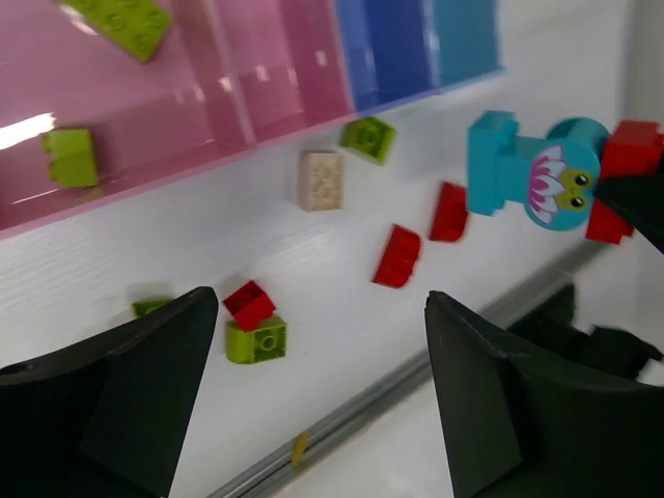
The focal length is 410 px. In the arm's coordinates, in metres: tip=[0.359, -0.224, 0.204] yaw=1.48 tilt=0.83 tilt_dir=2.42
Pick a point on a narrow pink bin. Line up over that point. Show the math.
Narrow pink bin: pixel (296, 62)
Going straight down, the gripper lands at: (189, 222)
Offset right in the image ~ 0.081 m
Offset up in the image ~ 0.117 m
Image right, in the arm's axes = (cos(yaw), sin(yaw)) = (cos(1.48), sin(1.48)) = (0.091, 0.996)
Image up, in the arm's axes = (-sin(yaw), cos(yaw)) = (-0.996, 0.091)
Move = offset right * image right + offset up * image up = 0.081 * (0.091, 0.996) + 0.117 * (-0.996, 0.091) = (-0.109, 0.091) m
Target = tip + move = (0.359, -0.224) + (-0.109, 0.091) = (0.250, -0.133) m
Length of the move = sqrt((-0.109)**2 + 0.091**2) = 0.142 m
Already lined up (within 0.02 m)? 0.142 >= 0.02, so no
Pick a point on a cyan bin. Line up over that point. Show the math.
Cyan bin: pixel (462, 36)
Going straight down, the gripper lands at: (189, 222)
Offset right in the image ~ 0.225 m
Offset up in the image ~ 0.149 m
Image right, in the arm's axes = (cos(yaw), sin(yaw)) = (cos(1.48), sin(1.48)) = (0.091, 0.996)
Image up, in the arm's axes = (-sin(yaw), cos(yaw)) = (-0.996, 0.091)
Move = offset right * image right + offset up * image up = 0.225 * (0.091, 0.996) + 0.149 * (-0.996, 0.091) = (-0.128, 0.238) m
Target = tip + move = (0.359, -0.224) + (-0.128, 0.238) = (0.231, 0.014) m
Length of the move = sqrt((-0.128)**2 + 0.238**2) = 0.270 m
Already lined up (within 0.02 m)? 0.270 >= 0.02, so no
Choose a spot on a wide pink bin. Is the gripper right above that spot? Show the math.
Wide pink bin: pixel (156, 104)
Going straight down, the gripper lands at: (189, 222)
Offset right in the image ~ -0.018 m
Offset up in the image ~ 0.083 m
Image right, in the arm's axes = (cos(yaw), sin(yaw)) = (cos(1.48), sin(1.48)) = (0.091, 0.996)
Image up, in the arm's axes = (-sin(yaw), cos(yaw)) = (-0.996, 0.091)
Move = offset right * image right + offset up * image up = -0.018 * (0.091, 0.996) + 0.083 * (-0.996, 0.091) = (-0.084, -0.010) m
Target = tip + move = (0.359, -0.224) + (-0.084, -0.010) = (0.275, -0.234) m
Length of the move = sqrt((-0.084)**2 + (-0.010)**2) = 0.085 m
Lined up (within 0.02 m)? 0.085 >= 0.02, so no
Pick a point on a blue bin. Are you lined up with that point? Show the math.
Blue bin: pixel (389, 47)
Going straight down, the gripper lands at: (189, 222)
Offset right in the image ~ 0.154 m
Offset up in the image ~ 0.132 m
Image right, in the arm's axes = (cos(yaw), sin(yaw)) = (cos(1.48), sin(1.48)) = (0.091, 0.996)
Image up, in the arm's axes = (-sin(yaw), cos(yaw)) = (-0.996, 0.091)
Move = offset right * image right + offset up * image up = 0.154 * (0.091, 0.996) + 0.132 * (-0.996, 0.091) = (-0.117, 0.165) m
Target = tip + move = (0.359, -0.224) + (-0.117, 0.165) = (0.242, -0.059) m
Length of the move = sqrt((-0.117)**2 + 0.165**2) = 0.202 m
Lined up (within 0.02 m)? 0.202 >= 0.02, so no
